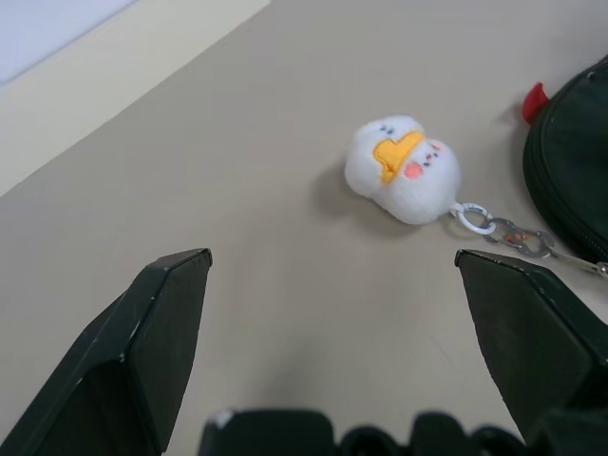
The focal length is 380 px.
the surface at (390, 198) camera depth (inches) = 8
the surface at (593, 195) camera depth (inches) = 8
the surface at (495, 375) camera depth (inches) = 3
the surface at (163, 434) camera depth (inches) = 3
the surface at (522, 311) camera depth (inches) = 3
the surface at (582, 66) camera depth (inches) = 10
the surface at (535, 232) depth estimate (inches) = 8
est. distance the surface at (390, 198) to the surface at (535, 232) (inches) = 3
